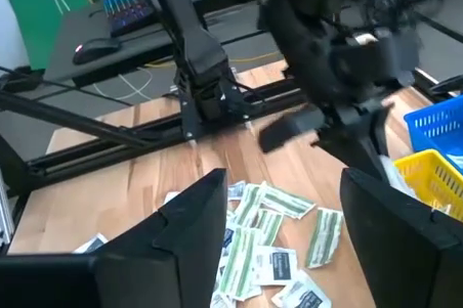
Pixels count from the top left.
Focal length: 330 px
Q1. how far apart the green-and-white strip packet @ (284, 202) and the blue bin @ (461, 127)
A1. Around 29.2 cm.

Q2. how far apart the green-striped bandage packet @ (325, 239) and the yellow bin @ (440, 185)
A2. Around 15.8 cm.

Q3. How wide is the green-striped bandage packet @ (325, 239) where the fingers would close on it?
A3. 3.1 cm, roughly.

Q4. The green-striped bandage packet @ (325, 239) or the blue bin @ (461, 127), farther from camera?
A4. Probably the blue bin.

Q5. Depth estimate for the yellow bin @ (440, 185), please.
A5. Looks like 40.7 cm.

